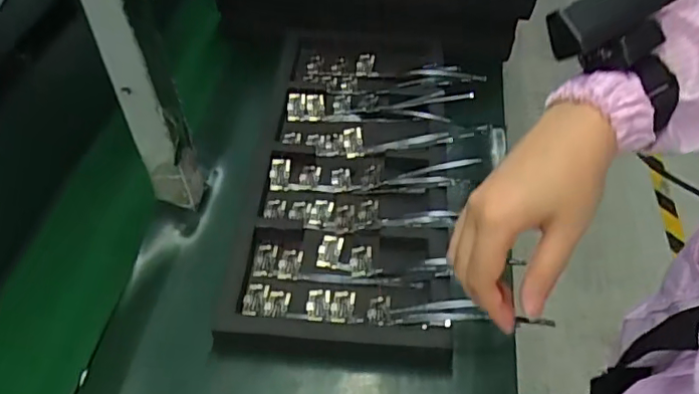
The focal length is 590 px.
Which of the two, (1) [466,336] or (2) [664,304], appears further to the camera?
(1) [466,336]

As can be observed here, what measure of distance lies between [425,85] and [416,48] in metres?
0.089

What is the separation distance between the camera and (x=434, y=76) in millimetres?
816

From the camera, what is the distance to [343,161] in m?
0.721

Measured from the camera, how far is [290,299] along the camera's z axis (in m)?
0.591

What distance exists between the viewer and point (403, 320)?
1.825 feet

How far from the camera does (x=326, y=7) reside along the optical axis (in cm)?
84.4

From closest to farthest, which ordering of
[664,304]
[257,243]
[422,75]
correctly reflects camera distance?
[664,304], [257,243], [422,75]

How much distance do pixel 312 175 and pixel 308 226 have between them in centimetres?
7.4

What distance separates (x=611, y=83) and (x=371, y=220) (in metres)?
0.346

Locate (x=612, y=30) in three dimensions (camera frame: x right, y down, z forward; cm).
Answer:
(15.2, -9.6, 34.3)

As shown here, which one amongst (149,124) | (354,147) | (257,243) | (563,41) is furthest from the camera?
(354,147)

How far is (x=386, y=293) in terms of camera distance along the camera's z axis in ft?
1.938

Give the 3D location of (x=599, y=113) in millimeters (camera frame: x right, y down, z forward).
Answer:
(145, -49, 345)

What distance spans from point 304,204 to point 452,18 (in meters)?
0.363

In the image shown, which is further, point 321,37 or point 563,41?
point 321,37

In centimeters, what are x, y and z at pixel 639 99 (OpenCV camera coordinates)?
(16.6, -5.6, 34.1)

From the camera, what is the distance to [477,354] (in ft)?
1.877

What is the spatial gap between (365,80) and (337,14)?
0.115m

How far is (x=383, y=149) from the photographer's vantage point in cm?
72.6

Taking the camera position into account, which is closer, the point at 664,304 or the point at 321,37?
the point at 664,304

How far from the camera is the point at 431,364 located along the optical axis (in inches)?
21.98

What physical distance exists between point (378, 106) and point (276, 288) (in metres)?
0.307
